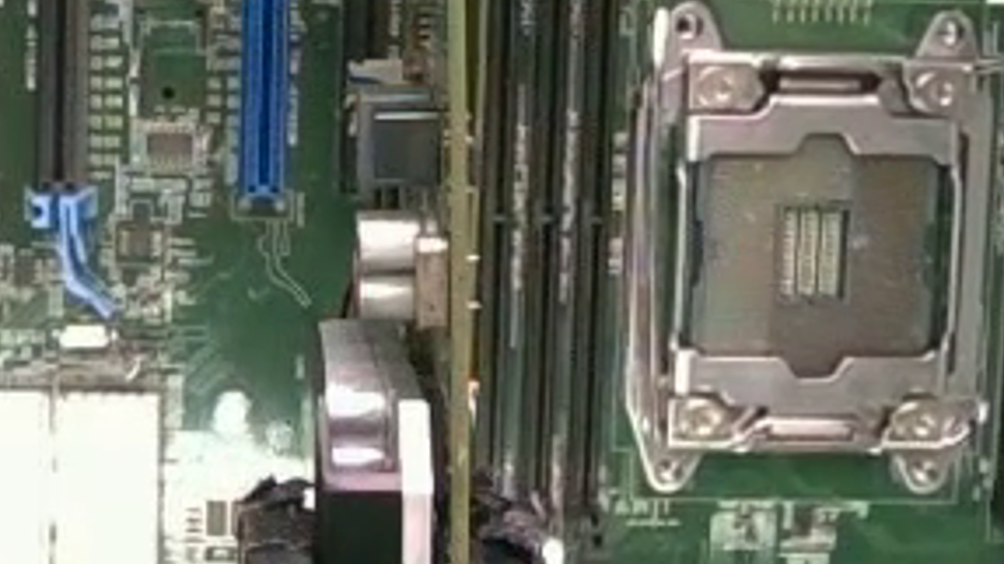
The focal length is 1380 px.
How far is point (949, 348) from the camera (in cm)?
29.3
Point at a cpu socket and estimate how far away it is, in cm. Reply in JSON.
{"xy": [813, 194], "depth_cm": 28.9}
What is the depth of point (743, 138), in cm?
28.5
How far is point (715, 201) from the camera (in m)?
0.288
